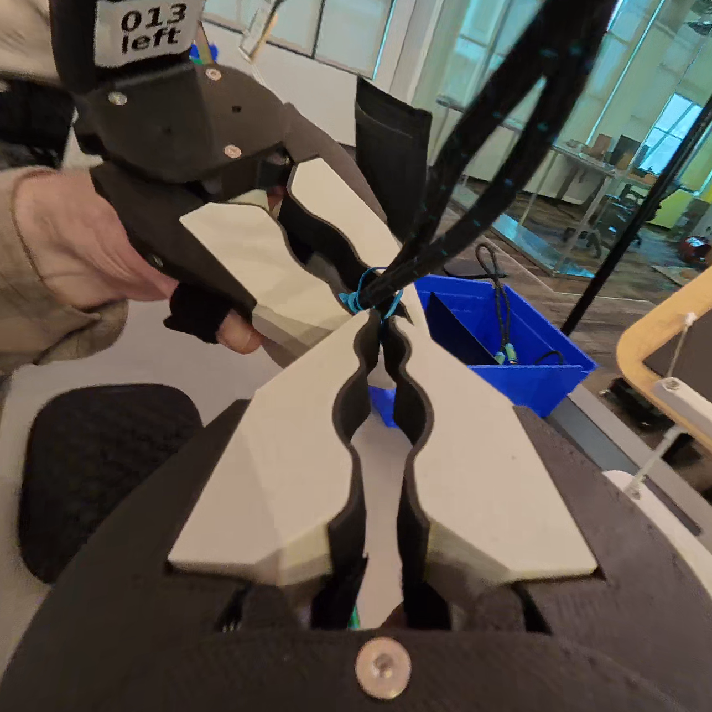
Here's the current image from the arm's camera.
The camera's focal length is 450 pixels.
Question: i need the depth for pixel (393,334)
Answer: 121 millimeters

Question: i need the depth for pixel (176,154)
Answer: 162 millimeters

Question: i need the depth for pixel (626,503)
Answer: 71 millimeters

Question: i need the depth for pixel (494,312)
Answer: 703 millimeters

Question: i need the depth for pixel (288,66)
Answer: 4611 millimeters

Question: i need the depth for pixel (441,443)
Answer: 84 millimeters

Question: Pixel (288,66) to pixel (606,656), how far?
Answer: 5485 millimeters

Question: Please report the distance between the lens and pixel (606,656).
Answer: 52 millimeters

